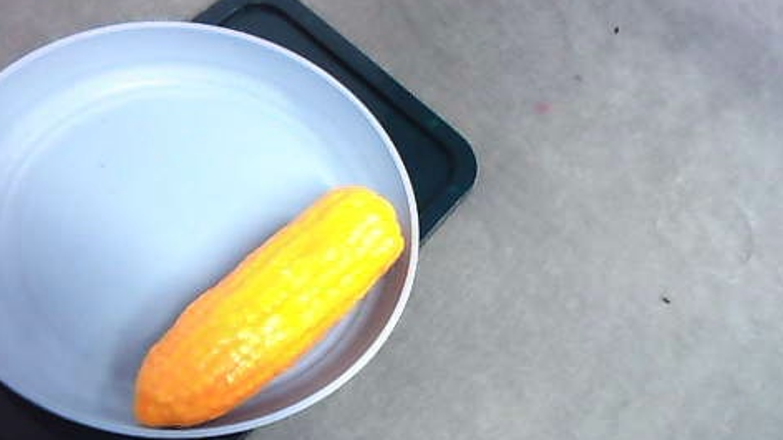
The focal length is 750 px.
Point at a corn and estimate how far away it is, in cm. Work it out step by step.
Location: (272, 306)
Endpoints: (140, 420), (392, 207)
Size in the image = √((392 − 140)² + (420 − 207)²) = 330 px
Actual size ≈ 13.7 cm
Depth = focal length × actual size / size in the image = 750 × 13.7 / 330 = 31.1 cm
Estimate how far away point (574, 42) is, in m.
0.478
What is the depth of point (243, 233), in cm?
36.1
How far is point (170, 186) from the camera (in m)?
0.359
